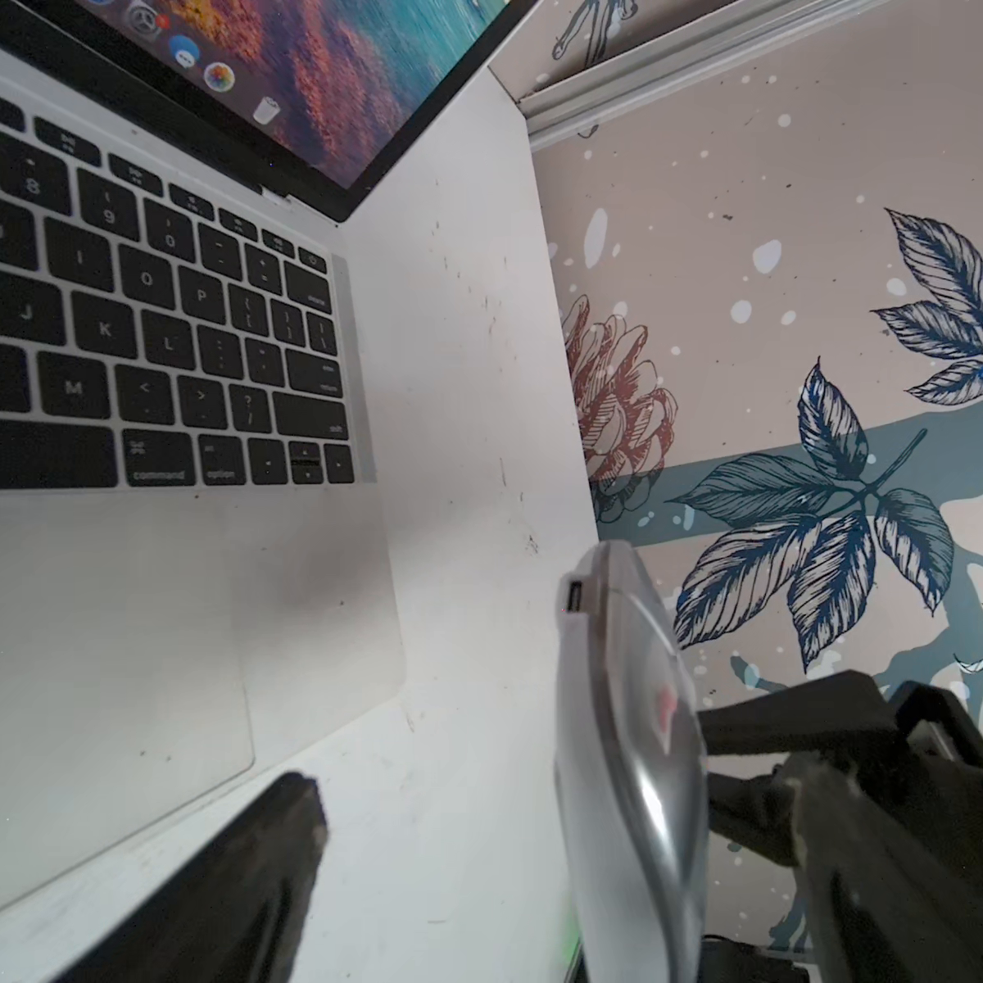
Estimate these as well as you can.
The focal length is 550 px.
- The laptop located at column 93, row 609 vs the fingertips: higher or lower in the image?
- In the image, the laptop located at column 93, row 609 appears higher than the fingertips.
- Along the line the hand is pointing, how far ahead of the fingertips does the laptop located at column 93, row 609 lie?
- Something like 6.0 centimetres.
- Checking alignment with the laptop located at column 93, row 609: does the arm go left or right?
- Left, I think.
